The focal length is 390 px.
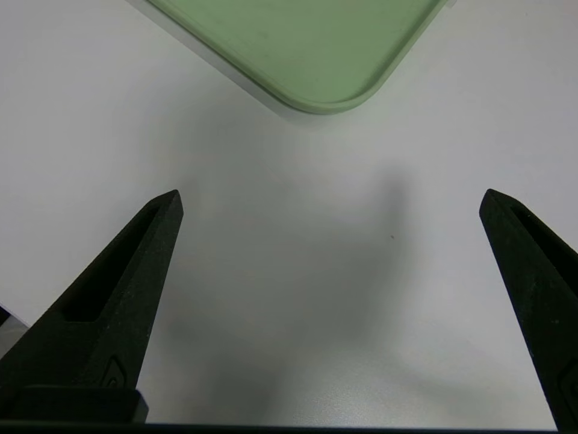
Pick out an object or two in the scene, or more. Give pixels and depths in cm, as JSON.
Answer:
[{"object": "green tray", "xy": [305, 55], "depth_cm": 19.4}]

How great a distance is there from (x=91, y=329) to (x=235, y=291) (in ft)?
0.332

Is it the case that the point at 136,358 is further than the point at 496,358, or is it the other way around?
the point at 496,358

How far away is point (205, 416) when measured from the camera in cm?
15.9

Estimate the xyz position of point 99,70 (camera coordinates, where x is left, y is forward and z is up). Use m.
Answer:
(0.088, 0.183, 0.068)

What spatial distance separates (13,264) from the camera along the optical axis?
16.3 cm

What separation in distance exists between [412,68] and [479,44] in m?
0.044

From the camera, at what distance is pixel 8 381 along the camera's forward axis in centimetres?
6.1

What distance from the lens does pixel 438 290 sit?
0.182 metres

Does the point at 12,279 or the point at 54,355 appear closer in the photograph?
the point at 54,355

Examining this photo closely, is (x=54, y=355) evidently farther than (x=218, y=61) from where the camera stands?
No

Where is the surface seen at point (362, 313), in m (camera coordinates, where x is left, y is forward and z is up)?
(-0.033, 0.175, -0.043)

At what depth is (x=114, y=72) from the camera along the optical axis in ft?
0.604

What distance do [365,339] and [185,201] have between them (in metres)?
0.102

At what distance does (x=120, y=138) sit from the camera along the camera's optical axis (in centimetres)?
17.8

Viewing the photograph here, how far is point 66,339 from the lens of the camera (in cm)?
6.9

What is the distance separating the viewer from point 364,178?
0.618ft

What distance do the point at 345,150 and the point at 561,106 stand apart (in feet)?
0.417
